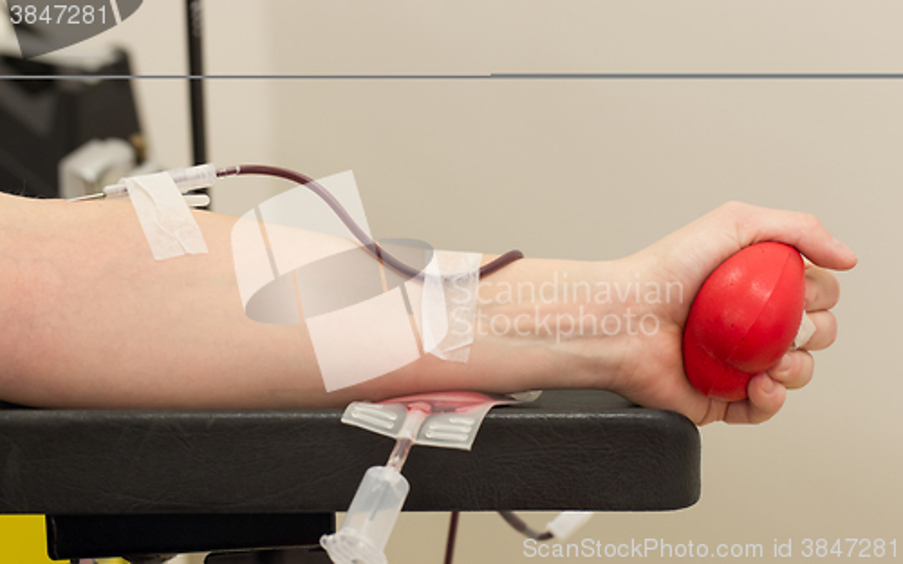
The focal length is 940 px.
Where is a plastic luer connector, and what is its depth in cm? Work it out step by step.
Position in the image: (179, 179)
Edges: (103, 192), (215, 174)
Span in the image = sqrt((215 - 103)**2 + (192 - 174)**2) = 113 px
Actual span ~ 5.2 cm
Depth = focal length * actual span / span in the image = 940 * 5.2 / 113 = 43.3 cm
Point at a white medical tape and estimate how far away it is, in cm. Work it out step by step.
Position in the image: (450, 304)
Edges: (445, 358), (456, 252)
Span in the image = sqrt((456 - 445)**2 + (358 - 252)**2) = 107 px
Actual span ~ 4.9 cm
Depth = focal length * actual span / span in the image = 940 * 4.9 / 107 = 43.0 cm
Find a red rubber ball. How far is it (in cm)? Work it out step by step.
Position in the image: (743, 319)
Edges: (701, 391), (786, 244)
Span in the image = sqrt((786 - 701)**2 + (391 - 244)**2) = 170 px
Actual span ~ 7.1 cm
Depth = focal length * actual span / span in the image = 940 * 7.1 / 170 = 39.3 cm
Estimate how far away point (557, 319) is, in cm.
43.7
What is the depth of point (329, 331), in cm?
41.5
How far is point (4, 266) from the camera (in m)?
0.39
